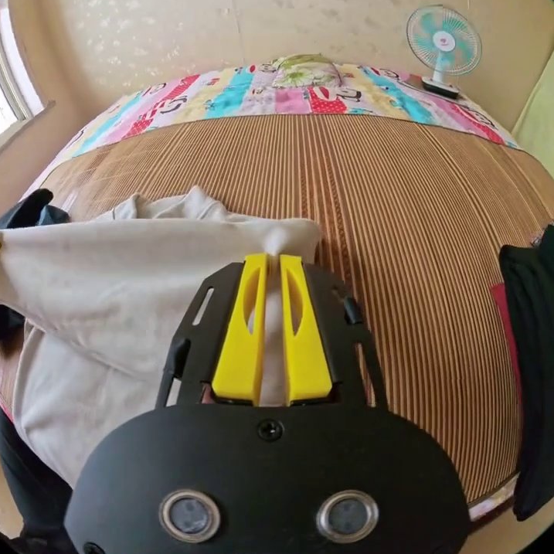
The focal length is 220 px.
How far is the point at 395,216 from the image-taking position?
0.949 ft

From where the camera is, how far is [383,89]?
573mm

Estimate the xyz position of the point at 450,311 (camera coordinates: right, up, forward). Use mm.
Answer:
(215, -46, 220)

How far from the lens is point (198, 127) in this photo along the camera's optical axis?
0.466 m

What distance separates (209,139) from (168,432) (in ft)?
1.762

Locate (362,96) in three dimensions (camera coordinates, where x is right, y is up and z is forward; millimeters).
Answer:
(290, 580, 528)

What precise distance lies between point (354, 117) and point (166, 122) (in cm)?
55.3

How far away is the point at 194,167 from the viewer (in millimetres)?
376

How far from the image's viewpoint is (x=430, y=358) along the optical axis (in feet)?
0.655

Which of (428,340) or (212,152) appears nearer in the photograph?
(428,340)

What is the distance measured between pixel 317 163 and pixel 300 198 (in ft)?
0.334

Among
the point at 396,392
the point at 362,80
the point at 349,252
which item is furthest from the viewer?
the point at 362,80

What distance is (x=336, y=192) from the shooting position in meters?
0.318

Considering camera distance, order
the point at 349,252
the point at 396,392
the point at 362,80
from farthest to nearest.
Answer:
1. the point at 362,80
2. the point at 349,252
3. the point at 396,392

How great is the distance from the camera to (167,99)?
65.0cm

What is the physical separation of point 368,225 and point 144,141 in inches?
24.35

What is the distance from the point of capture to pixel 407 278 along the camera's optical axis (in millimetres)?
245

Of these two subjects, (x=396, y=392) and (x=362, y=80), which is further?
(x=362, y=80)

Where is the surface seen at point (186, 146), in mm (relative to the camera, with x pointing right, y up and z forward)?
(-208, 300, 421)

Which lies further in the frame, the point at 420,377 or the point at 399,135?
the point at 399,135

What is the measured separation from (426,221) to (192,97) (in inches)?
34.03

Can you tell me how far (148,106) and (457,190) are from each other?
110.9 cm

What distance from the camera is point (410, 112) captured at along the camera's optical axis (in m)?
0.473
